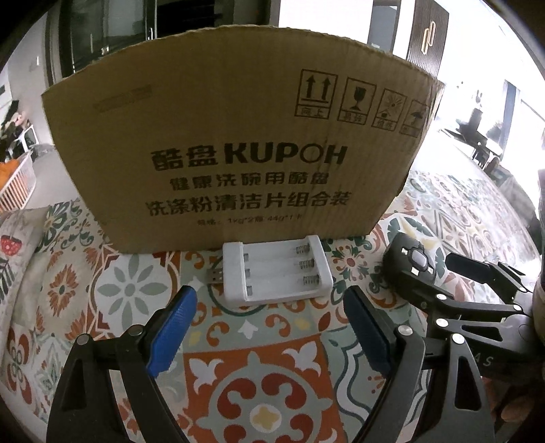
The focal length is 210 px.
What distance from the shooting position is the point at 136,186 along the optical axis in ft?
0.33

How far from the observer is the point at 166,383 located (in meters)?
0.10

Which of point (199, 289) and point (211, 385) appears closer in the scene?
point (211, 385)

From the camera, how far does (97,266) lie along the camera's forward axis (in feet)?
0.47

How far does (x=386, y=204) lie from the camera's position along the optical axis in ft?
0.48

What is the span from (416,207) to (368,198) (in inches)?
5.78

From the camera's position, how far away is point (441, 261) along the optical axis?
0.17 metres

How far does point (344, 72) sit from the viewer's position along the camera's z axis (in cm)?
6.9

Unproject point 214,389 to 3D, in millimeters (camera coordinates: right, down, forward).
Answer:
(-35, 98, 100)

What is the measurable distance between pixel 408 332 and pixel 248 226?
0.12 m

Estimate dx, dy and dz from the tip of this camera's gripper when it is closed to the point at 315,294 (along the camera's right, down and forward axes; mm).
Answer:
(32, 10, 11)

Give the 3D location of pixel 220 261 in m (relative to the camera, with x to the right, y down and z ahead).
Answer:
(-0.039, 0.023, 0.160)

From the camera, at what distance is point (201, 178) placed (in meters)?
0.11

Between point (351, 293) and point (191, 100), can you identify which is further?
point (351, 293)

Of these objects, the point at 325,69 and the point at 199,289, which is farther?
the point at 199,289

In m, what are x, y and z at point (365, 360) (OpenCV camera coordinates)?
(0.067, 0.090, 0.115)

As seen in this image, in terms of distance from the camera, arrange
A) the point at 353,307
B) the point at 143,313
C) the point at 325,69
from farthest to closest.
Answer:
the point at 143,313 > the point at 353,307 > the point at 325,69

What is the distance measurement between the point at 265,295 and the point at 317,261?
0.144 feet

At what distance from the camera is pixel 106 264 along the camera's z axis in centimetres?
14.6

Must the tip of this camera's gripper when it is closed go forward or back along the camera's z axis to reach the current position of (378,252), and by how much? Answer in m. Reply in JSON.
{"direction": "forward", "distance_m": 0.045}

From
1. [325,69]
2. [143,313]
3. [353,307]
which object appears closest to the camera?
[325,69]

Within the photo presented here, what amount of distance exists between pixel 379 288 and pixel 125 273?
213 millimetres

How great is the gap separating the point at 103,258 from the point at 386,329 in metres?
0.22

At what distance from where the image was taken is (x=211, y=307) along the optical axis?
13.6 centimetres

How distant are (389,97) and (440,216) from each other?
9.08 inches

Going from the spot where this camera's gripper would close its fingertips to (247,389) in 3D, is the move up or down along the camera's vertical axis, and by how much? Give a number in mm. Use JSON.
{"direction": "down", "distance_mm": 63}

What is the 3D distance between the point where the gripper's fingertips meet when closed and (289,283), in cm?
2.0
